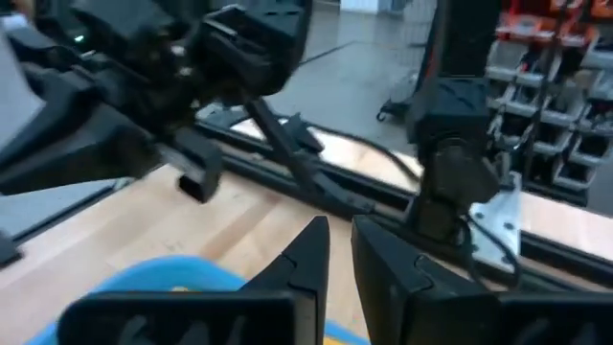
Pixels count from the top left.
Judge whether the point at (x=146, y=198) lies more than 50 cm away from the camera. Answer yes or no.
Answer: no
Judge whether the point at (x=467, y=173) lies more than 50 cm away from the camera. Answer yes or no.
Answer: no
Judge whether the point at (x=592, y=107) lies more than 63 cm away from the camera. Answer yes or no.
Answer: yes
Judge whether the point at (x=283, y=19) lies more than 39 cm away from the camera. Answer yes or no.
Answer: no
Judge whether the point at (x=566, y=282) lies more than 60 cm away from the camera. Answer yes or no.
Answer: no
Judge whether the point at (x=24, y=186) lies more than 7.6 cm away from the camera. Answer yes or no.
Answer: yes
